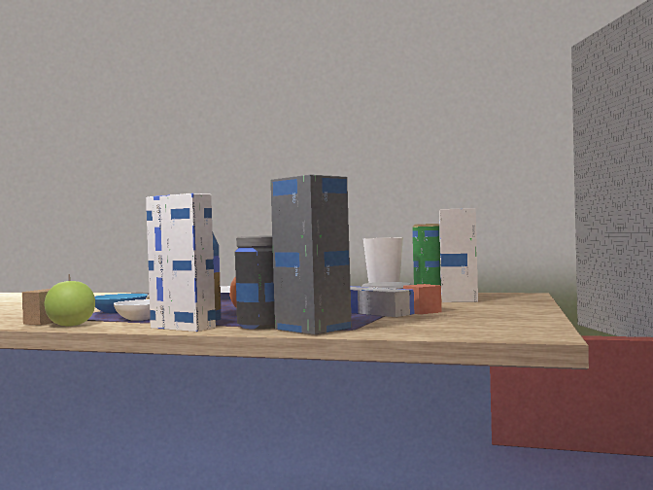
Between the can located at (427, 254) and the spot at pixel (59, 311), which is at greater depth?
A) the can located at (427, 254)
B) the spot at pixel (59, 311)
A)
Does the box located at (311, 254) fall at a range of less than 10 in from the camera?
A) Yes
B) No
B)
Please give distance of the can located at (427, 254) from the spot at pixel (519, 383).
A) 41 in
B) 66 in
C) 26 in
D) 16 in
B)
